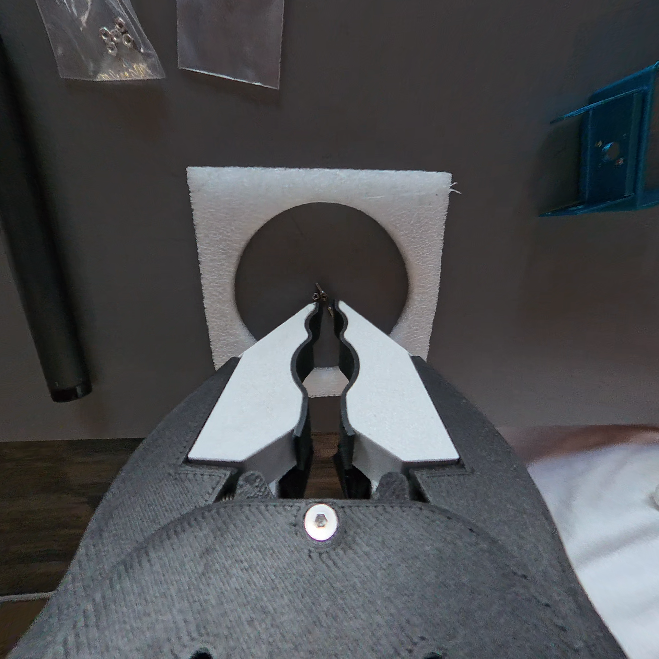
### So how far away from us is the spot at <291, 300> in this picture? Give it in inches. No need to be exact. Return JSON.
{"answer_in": 6}

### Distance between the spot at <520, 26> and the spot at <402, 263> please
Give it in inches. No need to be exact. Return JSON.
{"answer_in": 4}

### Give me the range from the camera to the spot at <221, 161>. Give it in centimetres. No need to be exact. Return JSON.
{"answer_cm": 13}

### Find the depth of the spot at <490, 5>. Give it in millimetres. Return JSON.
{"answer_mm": 117}

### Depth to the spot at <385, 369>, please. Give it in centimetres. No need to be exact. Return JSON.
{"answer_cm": 9}

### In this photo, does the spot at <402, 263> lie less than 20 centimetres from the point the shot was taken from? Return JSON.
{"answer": true}

